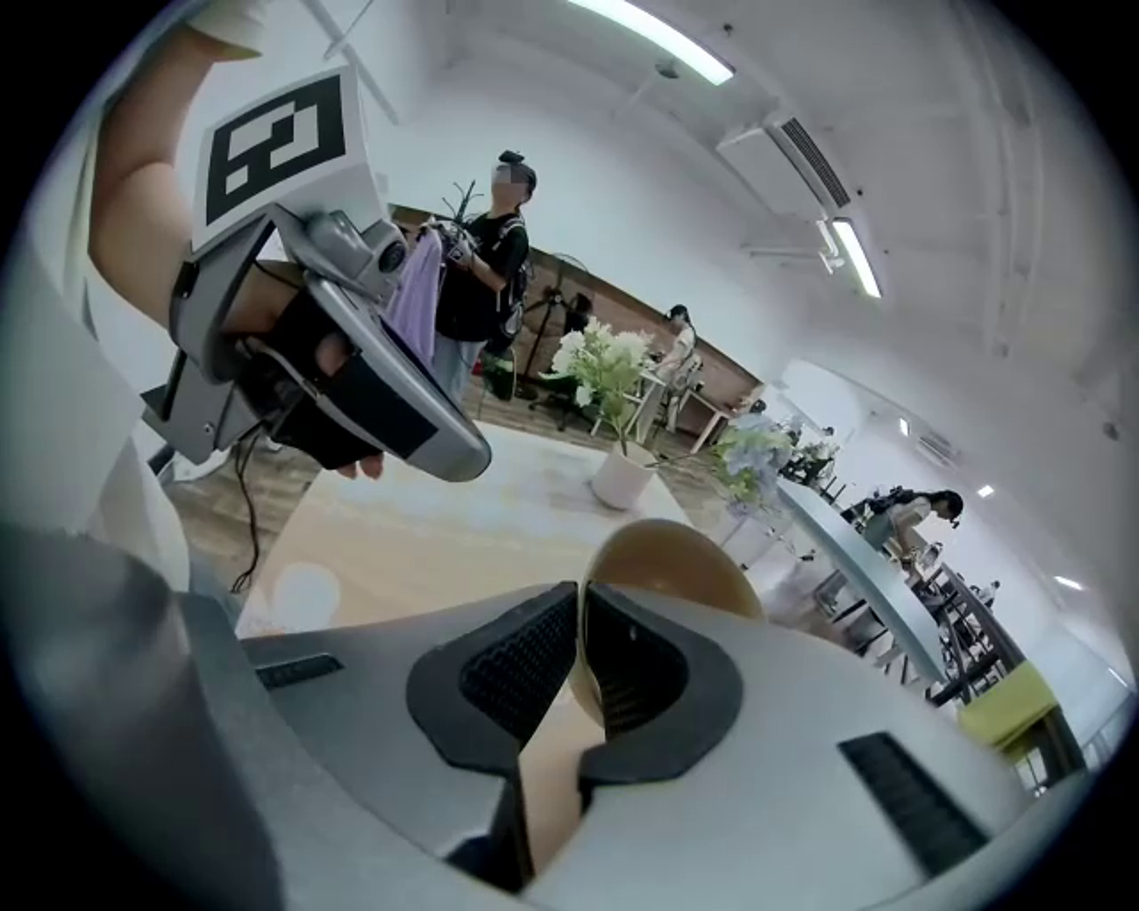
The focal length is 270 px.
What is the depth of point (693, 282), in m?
2.656
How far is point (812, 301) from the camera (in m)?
2.967
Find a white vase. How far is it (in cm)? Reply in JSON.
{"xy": [623, 475], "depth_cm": 40.9}
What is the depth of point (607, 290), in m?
2.577
